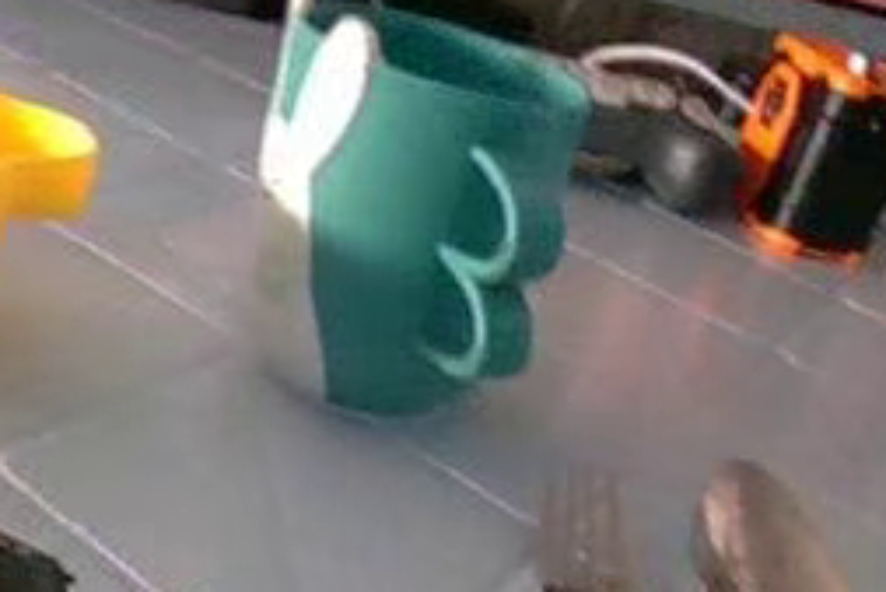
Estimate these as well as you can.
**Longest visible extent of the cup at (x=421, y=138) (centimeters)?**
11.3 centimeters.

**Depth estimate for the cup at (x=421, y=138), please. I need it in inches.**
Maybe 13.1 inches.

